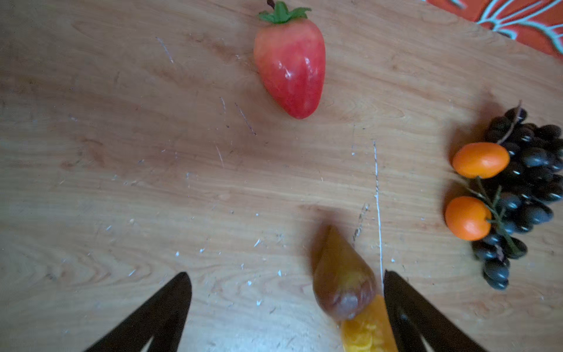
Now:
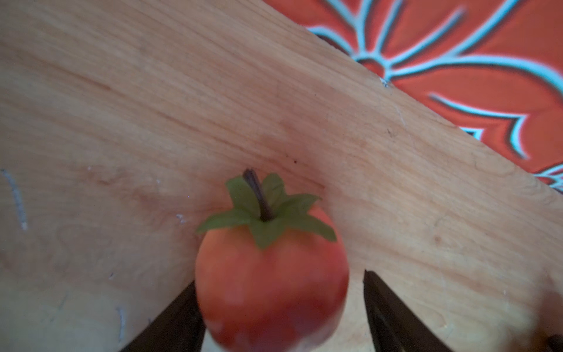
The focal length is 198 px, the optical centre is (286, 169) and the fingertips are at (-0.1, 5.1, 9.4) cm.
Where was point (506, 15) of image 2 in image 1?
out of view
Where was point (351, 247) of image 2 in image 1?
[335, 71]
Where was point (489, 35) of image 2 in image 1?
out of view
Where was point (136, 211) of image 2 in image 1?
[216, 54]
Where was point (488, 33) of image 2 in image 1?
out of view
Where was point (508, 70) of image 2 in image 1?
out of view
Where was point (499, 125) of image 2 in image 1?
out of view
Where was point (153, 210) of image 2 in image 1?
[223, 53]
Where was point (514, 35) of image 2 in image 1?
out of view
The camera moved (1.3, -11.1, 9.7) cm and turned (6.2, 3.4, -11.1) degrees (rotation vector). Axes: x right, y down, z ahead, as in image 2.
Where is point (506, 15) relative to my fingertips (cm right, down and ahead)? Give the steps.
In image 1: out of view, so can't triangulate
Depth ≈ 10.4 cm
Right of the camera ≈ 11.7 cm
Down from the camera ≈ -7.6 cm
From the fingertips = (right, down, depth) - fingertips = (11.7, -7.6, 10.4) - (-0.1, 5.1, 9.4) = (11.8, -12.7, 1.0) cm
Is that point where the fingertips would close? no
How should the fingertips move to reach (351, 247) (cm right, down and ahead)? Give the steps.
In image 1: (335, 71)
Lens distortion: small, but non-square pixels can throw off triangulation
Depth ≈ 12.7 cm
Right of the camera ≈ 4.2 cm
Down from the camera ≈ 4.7 cm
From the fingertips = (right, down, depth) - fingertips = (4.2, 4.7, 12.7) - (-0.1, 5.1, 9.4) = (4.3, -0.4, 3.3) cm
Is that point where the fingertips would close? no
